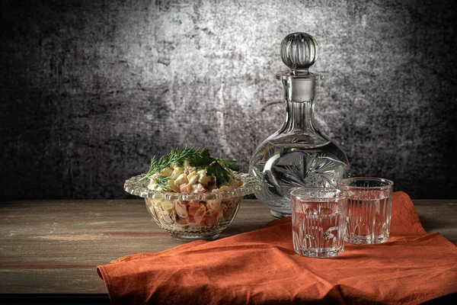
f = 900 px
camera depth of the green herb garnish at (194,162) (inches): 43.4
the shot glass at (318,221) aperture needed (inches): 2.4
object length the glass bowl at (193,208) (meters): 0.162
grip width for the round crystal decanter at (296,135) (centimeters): 10.9
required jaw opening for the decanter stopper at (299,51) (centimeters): 5.2
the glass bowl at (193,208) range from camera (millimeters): 1079
